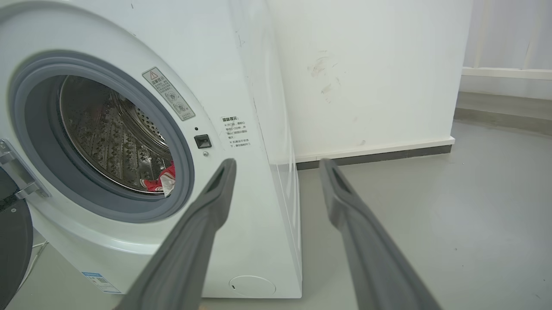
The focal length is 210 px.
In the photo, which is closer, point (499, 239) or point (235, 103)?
point (235, 103)

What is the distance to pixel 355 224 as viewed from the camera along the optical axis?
0.074 m

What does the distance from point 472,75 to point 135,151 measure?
1752mm

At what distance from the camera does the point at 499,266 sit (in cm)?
49.9

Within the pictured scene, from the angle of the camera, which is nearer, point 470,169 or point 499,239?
point 499,239

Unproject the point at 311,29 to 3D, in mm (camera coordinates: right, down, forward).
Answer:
(131, -435, 737)

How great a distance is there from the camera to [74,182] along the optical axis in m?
0.441

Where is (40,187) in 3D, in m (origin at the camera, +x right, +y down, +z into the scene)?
(-0.497, 0.076, 0.423)

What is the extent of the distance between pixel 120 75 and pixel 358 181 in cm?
85.7

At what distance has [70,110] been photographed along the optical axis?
1.541 feet

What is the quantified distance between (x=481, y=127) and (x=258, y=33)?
4.166 feet

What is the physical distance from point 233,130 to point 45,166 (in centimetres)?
41.5

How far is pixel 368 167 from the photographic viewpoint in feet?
3.132

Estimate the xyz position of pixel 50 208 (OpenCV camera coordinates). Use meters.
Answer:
(-0.508, 0.127, 0.453)

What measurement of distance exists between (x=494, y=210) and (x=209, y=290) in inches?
35.08

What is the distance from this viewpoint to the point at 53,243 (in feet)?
1.637

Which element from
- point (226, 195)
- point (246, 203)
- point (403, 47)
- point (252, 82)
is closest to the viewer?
point (226, 195)

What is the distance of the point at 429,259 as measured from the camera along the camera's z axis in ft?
1.833

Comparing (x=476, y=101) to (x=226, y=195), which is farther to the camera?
(x=476, y=101)

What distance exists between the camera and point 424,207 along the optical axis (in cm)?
70.7

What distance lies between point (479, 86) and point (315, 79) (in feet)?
3.634

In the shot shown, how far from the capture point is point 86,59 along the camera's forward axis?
282mm

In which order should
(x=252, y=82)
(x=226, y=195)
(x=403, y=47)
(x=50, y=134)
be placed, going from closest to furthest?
(x=226, y=195)
(x=252, y=82)
(x=50, y=134)
(x=403, y=47)
